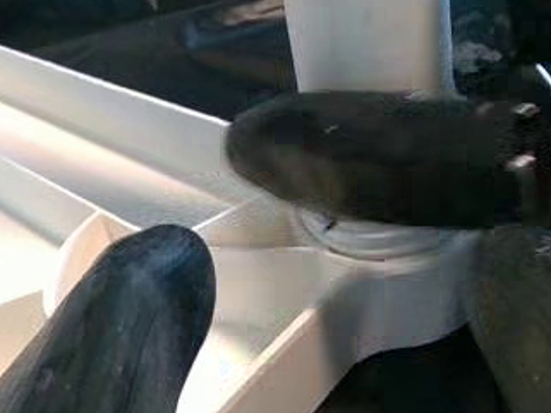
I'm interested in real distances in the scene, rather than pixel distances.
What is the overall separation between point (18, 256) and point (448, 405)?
0.144 m

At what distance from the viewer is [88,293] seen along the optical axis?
7.6cm

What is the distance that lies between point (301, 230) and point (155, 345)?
9.7cm

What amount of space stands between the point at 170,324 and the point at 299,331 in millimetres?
71

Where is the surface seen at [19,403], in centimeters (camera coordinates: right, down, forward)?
(-2.3, 1.8, 6.3)

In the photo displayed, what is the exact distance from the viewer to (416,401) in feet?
0.538

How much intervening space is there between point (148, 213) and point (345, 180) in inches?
4.43

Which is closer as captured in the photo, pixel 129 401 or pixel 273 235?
pixel 129 401

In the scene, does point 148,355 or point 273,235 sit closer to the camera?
point 148,355

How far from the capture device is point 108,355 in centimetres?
6.8

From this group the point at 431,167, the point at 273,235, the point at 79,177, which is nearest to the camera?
the point at 431,167

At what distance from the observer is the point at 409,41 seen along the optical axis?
5.39 inches

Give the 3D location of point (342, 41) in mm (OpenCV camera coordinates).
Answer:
(13, -33, 138)

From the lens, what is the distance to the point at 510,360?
84 mm

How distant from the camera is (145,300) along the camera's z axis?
7.7 cm

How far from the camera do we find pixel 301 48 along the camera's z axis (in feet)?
0.483

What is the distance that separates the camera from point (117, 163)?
25.3cm

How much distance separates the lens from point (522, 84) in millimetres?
127

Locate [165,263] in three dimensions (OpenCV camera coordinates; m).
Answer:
(-0.014, 0.007, 0.087)

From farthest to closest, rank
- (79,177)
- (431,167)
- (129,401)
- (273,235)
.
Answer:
1. (79,177)
2. (273,235)
3. (431,167)
4. (129,401)

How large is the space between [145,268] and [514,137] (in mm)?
68

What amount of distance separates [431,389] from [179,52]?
195mm

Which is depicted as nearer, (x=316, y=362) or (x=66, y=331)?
(x=66, y=331)
